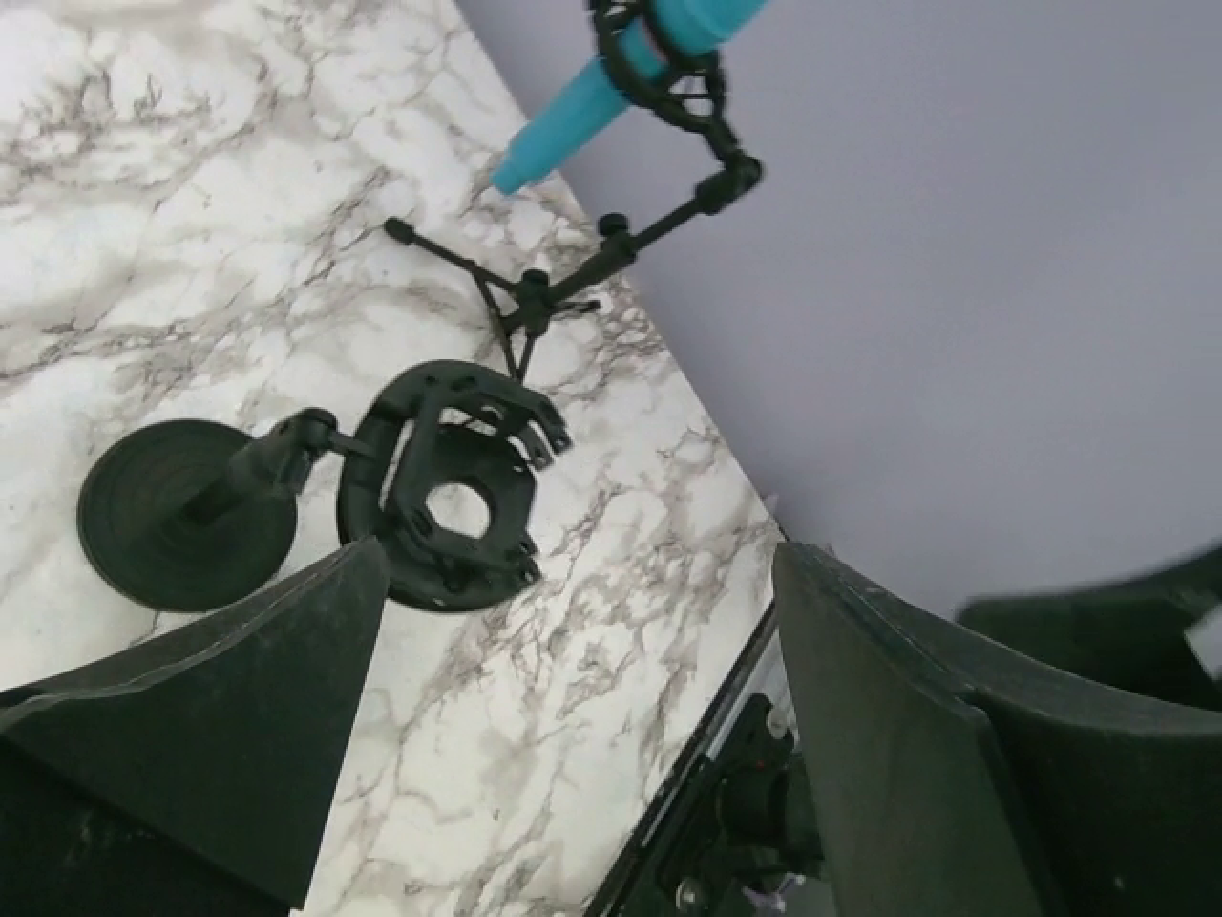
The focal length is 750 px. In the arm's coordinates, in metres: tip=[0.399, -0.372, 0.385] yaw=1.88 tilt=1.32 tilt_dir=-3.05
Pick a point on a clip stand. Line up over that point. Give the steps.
Clip stand: pixel (188, 505)
Going straight down, the gripper lands at: (175, 680)
Gap right in the picture ≈ -0.016 m
Gap up in the picture ≈ 0.089 m
Picture right, in the arm's axes = (cos(yaw), sin(yaw)) = (cos(1.88), sin(1.88)) = (-0.304, 0.953)
Picture up, in the arm's axes = (-sin(yaw), cos(yaw)) = (-0.953, -0.304)
Move = gap right × picture right + gap up × picture up = -0.016 × (-0.304, 0.953) + 0.089 × (-0.953, -0.304) = (-0.080, -0.042) m
Target = tip + move = (0.399, -0.372) + (-0.080, -0.042) = (0.319, -0.414) m
Length of the move = √((-0.080)² + (-0.042)²) = 0.090 m
Lined up already (within 0.02 m)? 0.090 ≥ 0.02, so no
